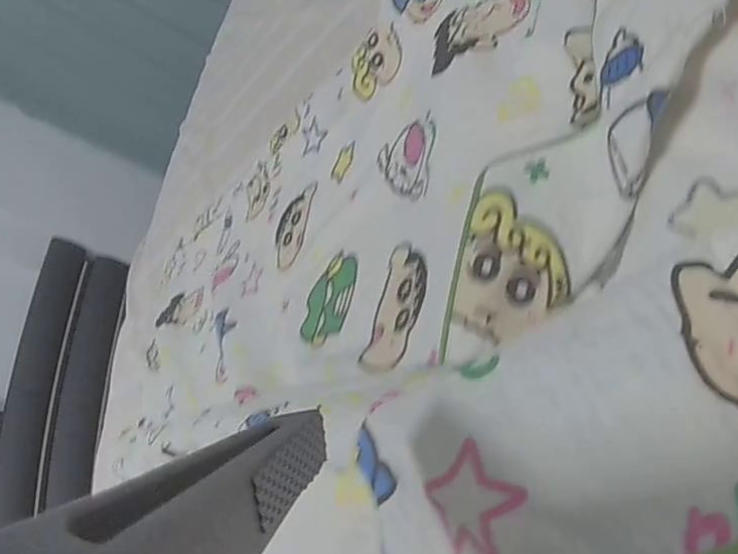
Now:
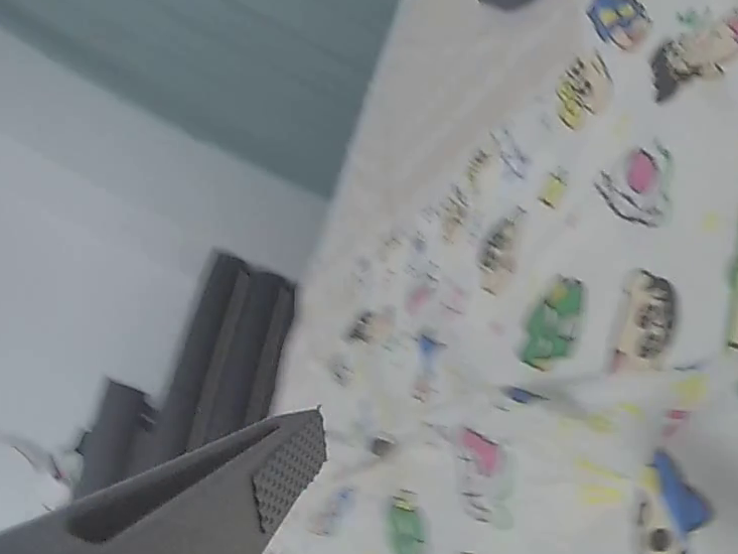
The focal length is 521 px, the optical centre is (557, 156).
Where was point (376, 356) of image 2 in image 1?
[183, 339]
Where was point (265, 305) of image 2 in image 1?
[113, 295]
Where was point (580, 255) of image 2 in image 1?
[357, 229]
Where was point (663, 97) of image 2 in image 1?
[439, 68]
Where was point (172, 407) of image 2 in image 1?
[14, 408]
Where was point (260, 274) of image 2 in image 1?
[102, 262]
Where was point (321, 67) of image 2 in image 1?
[164, 39]
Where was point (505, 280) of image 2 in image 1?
[295, 256]
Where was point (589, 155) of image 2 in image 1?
[375, 128]
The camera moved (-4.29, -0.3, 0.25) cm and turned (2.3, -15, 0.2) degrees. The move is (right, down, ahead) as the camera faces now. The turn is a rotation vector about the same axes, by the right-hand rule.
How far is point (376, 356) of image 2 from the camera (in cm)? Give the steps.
Same point in image 1: (183, 339)
Lens distortion: too large to triangulate
Depth ≈ 37.1 cm
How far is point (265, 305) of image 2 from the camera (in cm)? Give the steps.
Same point in image 1: (113, 295)
Lens distortion: too large to triangulate
Depth ≈ 191.1 cm
